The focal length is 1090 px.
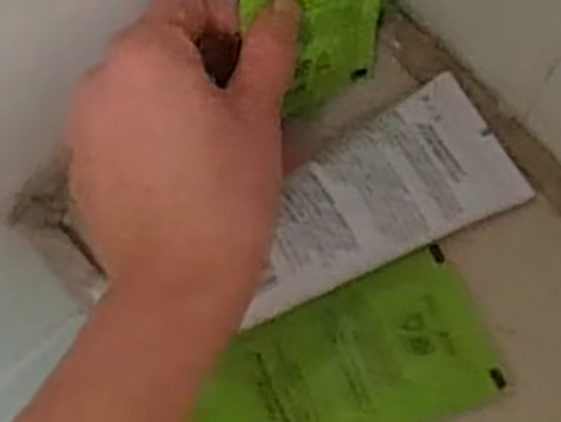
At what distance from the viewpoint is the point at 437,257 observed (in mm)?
419

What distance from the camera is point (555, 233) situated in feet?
1.374

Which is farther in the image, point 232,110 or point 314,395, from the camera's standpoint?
point 314,395

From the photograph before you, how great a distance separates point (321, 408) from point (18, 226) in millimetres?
142

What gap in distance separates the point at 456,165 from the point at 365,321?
0.229 feet

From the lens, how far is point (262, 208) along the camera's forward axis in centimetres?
33.7

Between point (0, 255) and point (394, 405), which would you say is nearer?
point (394, 405)

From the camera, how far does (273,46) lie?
36.6cm

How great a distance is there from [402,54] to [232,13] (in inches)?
3.91

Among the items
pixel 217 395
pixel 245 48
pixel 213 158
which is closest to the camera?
pixel 213 158

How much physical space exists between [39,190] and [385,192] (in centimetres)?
13.6

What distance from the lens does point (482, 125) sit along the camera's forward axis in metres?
0.430

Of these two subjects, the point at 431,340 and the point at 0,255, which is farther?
the point at 0,255

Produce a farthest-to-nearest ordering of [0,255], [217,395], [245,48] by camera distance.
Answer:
[0,255] > [217,395] > [245,48]

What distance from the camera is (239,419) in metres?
0.397

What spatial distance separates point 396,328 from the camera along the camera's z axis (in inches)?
16.12

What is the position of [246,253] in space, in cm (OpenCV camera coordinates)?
(-1.0, 1.3, 32.9)

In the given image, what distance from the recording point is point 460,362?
40.6 centimetres

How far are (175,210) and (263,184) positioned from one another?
3.5cm

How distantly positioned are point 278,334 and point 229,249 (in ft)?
0.310

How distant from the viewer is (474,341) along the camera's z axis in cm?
40.8

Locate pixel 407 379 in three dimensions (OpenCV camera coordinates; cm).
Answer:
(4.7, 6.2, 40.4)

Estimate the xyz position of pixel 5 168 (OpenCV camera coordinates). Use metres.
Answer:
(-0.105, -0.016, 0.414)
